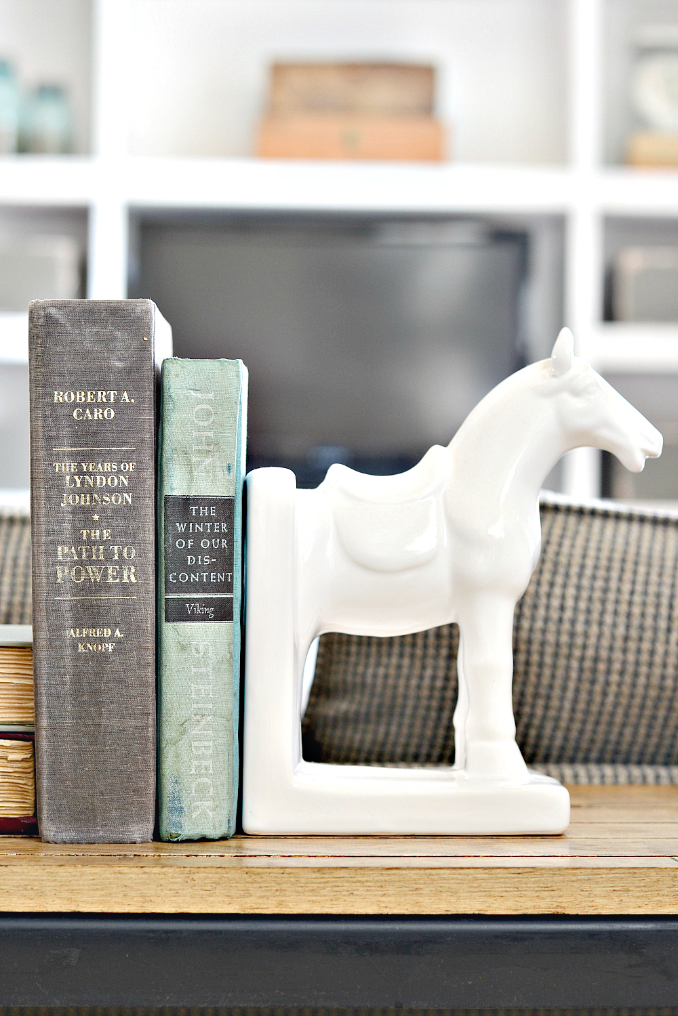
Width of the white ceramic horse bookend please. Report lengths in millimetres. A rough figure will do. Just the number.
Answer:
204
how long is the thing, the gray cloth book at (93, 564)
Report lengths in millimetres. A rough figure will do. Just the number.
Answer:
247
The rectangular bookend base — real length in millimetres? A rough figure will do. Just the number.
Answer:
149
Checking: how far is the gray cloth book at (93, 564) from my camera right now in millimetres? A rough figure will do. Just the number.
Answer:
652
